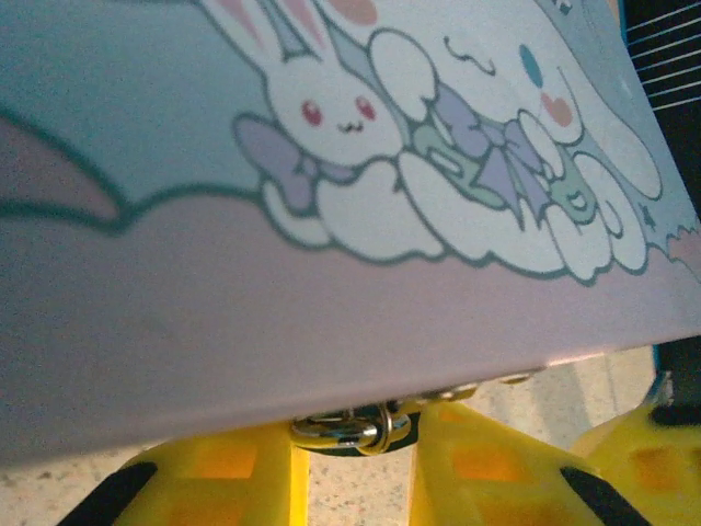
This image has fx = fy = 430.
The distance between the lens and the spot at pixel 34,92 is 1 inch.
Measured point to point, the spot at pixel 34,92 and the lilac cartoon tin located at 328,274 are 1 inch apart.
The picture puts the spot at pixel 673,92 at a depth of 22 inches.
